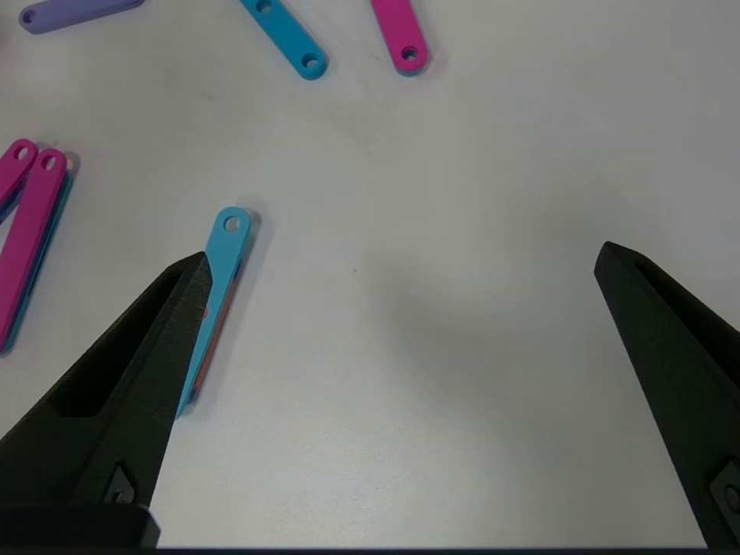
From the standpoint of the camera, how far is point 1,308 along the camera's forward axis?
11.09 inches

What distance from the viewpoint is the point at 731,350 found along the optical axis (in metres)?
0.085

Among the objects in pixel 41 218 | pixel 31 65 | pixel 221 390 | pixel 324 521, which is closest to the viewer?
pixel 324 521

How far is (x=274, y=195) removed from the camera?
0.285 m

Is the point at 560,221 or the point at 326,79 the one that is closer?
the point at 560,221

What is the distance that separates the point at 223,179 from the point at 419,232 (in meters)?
0.118

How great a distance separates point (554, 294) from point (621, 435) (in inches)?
2.84

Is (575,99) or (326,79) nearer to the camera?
(575,99)

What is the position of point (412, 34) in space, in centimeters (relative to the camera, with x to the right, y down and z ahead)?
(2.4, -13.5, 27.9)

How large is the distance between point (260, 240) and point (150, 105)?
118 millimetres

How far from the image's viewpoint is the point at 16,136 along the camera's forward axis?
320mm

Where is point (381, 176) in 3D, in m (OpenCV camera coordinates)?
(0.006, -0.056, 0.278)

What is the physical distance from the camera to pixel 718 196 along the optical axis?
251 millimetres

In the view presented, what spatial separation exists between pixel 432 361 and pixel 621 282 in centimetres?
15.1

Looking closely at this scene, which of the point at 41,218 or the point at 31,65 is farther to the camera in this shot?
the point at 31,65

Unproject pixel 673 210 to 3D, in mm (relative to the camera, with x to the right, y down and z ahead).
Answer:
(152, -33, 252)

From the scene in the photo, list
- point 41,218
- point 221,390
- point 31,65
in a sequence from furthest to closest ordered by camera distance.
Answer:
1. point 31,65
2. point 41,218
3. point 221,390

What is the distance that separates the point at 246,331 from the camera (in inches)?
10.63

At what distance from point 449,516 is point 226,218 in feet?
0.621

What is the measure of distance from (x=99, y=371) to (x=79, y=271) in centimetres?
24.1

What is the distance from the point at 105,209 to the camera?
0.299 meters

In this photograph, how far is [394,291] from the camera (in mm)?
263

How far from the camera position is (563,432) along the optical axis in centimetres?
23.7
